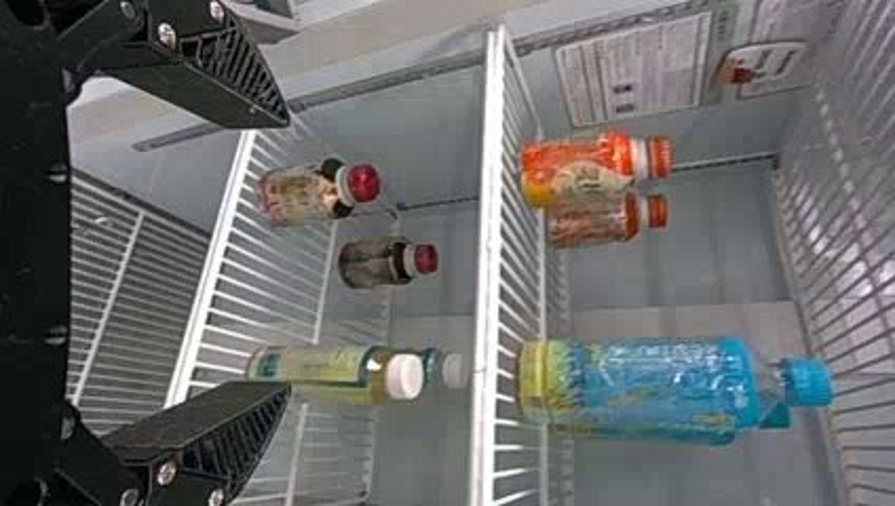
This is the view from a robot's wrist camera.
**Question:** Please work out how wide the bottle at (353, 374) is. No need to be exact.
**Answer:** 5 cm

